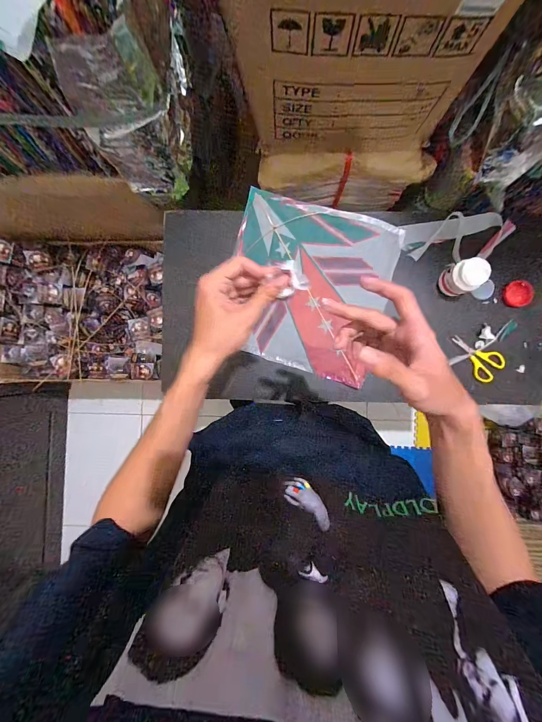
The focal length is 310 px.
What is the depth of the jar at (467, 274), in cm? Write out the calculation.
Edges: (438, 289), (490, 264)
Real size ≈ 10.9 cm
Size in the image = √((490 − 438)² + (289 − 264)²) = 58 px
Distance = focal length × real size ÷ size in the image = 310 × 10.9 ÷ 58 = 58.3 cm
